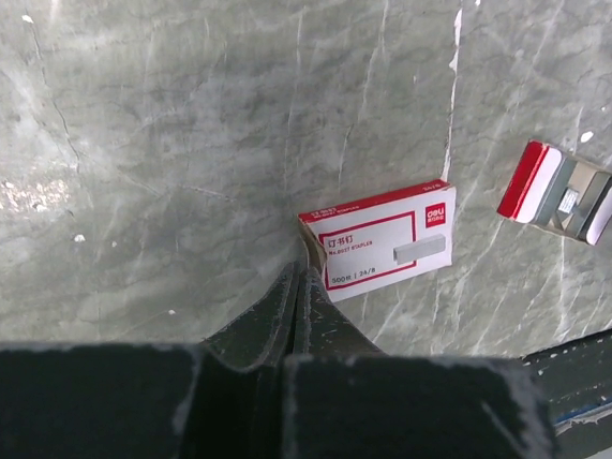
Taking the spot at column 357, row 388 as the reference, how far behind it is the red-and-white staple box at column 379, row 240 in depth?
Answer: roughly 0.142 m
How much distance separates the camera from the spot at column 571, row 410?
Answer: roughly 0.291 m
distance camera the spot at column 123, row 80
Answer: roughly 0.134 m
which is deeper the spot at column 69, row 122 or the spot at column 413, row 203
Answer: the spot at column 413, row 203
the depth at the spot at column 255, row 74?
Answer: roughly 0.146 m
Tell me the distance from the camera to the spot at column 158, row 264.
Answer: roughly 0.160 m
